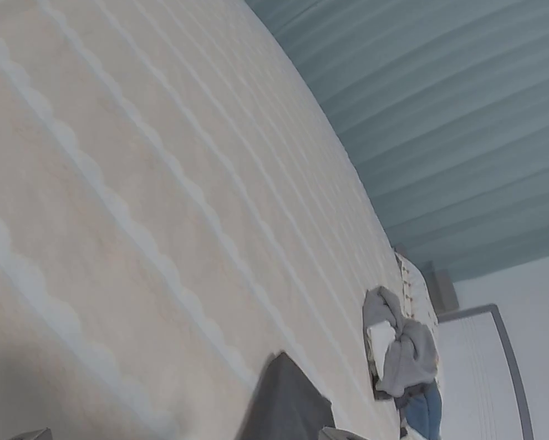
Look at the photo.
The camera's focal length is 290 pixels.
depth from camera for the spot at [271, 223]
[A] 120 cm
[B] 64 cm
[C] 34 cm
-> C
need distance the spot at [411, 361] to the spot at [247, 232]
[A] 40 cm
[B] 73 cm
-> A
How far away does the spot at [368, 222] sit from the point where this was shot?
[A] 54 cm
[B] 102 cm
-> B
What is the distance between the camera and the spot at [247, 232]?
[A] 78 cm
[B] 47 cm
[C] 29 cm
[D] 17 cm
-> C
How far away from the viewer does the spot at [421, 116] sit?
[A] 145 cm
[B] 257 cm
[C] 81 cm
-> A
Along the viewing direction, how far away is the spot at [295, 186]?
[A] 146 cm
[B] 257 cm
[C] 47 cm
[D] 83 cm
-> C
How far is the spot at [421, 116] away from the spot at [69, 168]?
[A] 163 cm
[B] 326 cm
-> A
